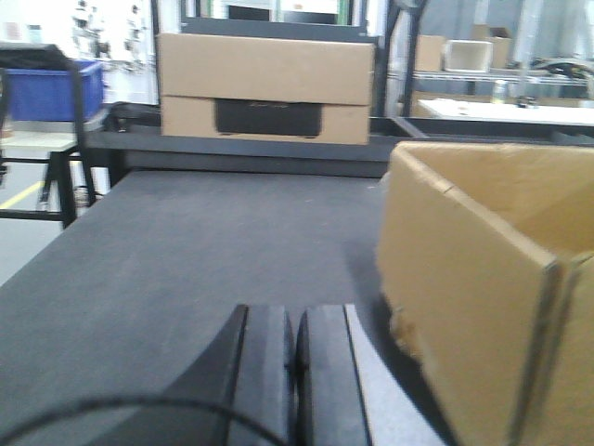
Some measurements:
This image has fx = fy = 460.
**Question:** If I'm looking through this camera, how far away is the blue bin at (50, 91) in meters? Leave out the unit.
**Answer:** 1.311

**Question:** Quick check: how far is the blue bin at (50, 91) from the open-topped carton at (484, 278) in meters? Leave out the unit.
**Answer:** 1.326

**Question:** Is the open-topped carton at (484, 278) farther from the camera than point (335, 133)? Answer yes or no.
**Answer:** no

**Question:** Is point (422, 363) further away from the camera than point (534, 405)? Answer yes or no.
**Answer:** yes

